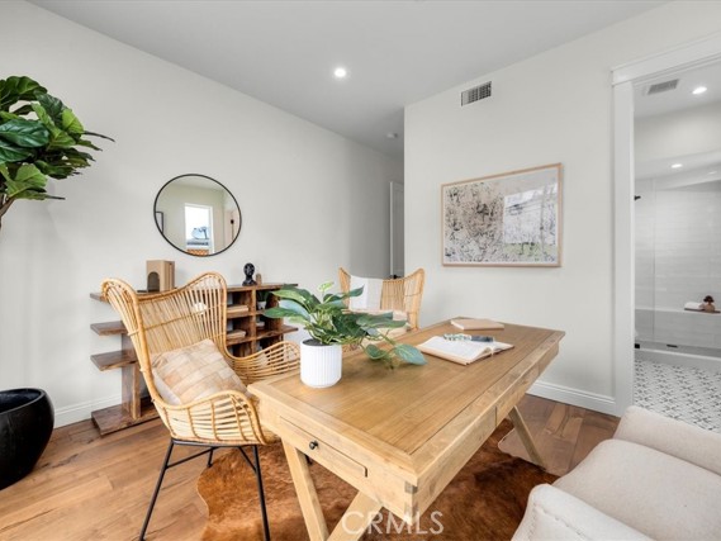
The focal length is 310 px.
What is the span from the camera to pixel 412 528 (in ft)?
4.21

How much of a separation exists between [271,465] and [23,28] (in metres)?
3.09

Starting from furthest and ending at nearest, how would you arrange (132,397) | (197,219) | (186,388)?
(197,219) > (132,397) > (186,388)

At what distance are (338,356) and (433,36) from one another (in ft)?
8.19

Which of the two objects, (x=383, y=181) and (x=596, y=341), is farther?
(x=383, y=181)

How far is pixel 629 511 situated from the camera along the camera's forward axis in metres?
0.82

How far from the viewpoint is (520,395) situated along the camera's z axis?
3.75ft

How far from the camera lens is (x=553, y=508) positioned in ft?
2.13

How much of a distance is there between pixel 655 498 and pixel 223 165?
337cm

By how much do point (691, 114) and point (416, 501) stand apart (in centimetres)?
457

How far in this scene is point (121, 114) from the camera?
2354 mm

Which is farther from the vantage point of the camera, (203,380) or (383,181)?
(383,181)

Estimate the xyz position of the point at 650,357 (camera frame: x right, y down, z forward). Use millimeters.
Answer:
(3136, 943, 3359)

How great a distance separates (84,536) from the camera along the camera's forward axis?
128 centimetres

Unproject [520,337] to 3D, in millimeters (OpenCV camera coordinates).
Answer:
(857, 359, 1672)

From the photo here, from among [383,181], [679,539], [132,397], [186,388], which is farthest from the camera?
[383,181]

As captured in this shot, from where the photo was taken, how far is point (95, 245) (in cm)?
225

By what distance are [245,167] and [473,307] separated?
2.59m

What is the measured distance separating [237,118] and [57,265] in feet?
6.27

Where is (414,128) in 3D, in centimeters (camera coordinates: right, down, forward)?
(58, -149, 328)

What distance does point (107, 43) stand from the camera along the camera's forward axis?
230 centimetres

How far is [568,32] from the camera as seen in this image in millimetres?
2295

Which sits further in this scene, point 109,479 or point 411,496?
point 109,479
